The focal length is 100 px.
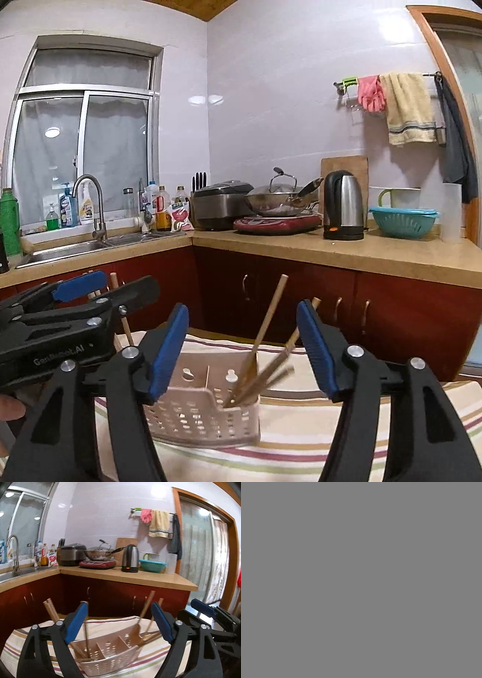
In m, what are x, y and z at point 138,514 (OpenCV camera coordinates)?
(0.225, -0.803, 0.962)

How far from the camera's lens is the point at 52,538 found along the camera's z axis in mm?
1044

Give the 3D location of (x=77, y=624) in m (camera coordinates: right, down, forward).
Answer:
(-0.044, 0.046, 0.083)

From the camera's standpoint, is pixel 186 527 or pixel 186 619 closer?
pixel 186 619

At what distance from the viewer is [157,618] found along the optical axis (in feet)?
0.298

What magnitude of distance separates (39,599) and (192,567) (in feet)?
6.266

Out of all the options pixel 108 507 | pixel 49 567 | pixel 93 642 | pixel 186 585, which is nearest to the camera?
pixel 93 642

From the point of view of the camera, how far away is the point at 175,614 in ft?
1.985

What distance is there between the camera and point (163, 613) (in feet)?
0.281

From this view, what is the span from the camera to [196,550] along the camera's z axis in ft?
3.649

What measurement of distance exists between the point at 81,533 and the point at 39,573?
940 millimetres

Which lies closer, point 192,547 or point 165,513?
point 165,513

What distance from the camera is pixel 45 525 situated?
869mm

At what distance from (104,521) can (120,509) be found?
264mm

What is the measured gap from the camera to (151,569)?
0.867 m

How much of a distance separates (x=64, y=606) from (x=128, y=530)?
113.6 centimetres

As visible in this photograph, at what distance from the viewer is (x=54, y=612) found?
12.6 centimetres

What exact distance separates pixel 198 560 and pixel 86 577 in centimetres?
159.1

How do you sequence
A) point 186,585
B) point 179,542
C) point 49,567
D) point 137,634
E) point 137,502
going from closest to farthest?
point 137,634, point 186,585, point 49,567, point 179,542, point 137,502

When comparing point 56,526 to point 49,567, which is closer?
point 49,567

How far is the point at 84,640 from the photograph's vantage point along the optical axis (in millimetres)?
177

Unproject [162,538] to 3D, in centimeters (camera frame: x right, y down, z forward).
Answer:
(50.6, -49.6, 99.4)

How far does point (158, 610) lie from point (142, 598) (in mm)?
553
